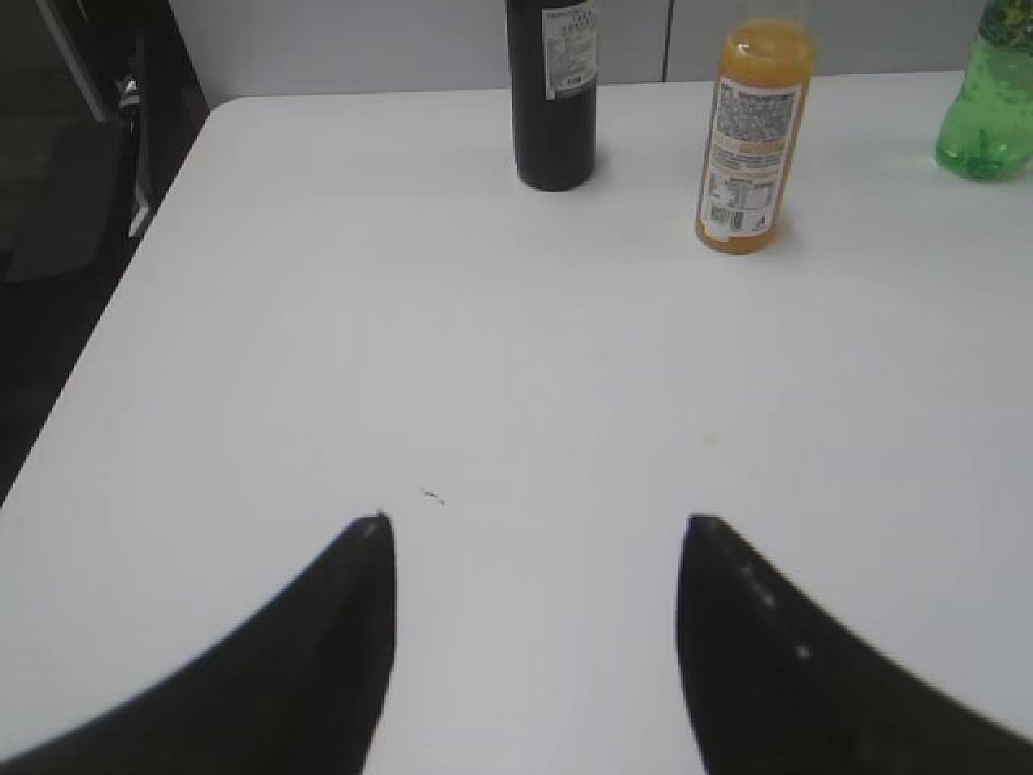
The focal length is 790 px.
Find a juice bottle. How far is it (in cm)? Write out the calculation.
Pixel: (765, 71)
Endpoints: (711, 120), (795, 139)
Size in the image = √((795 - 711)² + (139 - 120)²) = 86 px
Physical size ≈ 4.8 cm
Depth = focal length · physical size / size in the image = 790 · 4.8 / 86 = 44.1 cm
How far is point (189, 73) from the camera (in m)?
0.723
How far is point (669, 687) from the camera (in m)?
0.334
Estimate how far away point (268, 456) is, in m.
0.419
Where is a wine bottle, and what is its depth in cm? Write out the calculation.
Pixel: (551, 31)
Endpoints: (512, 95), (594, 95)
Size in the image = 594 - 512 = 82 px
Physical size ≈ 5.5 cm
Depth = focal length · physical size / size in the image = 790 · 5.5 / 82 = 53.0 cm
